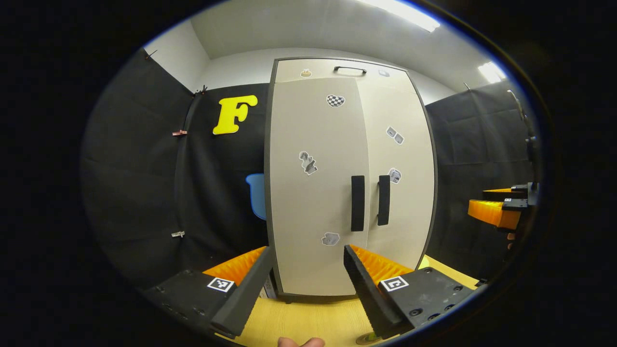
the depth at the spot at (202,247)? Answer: 29.2in
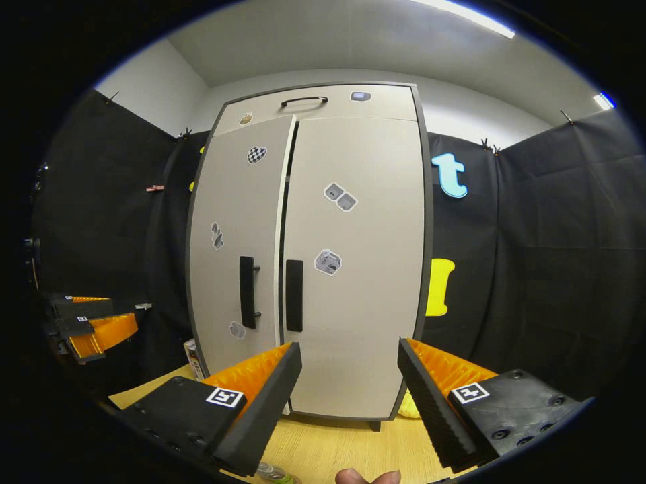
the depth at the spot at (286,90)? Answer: 17.1in
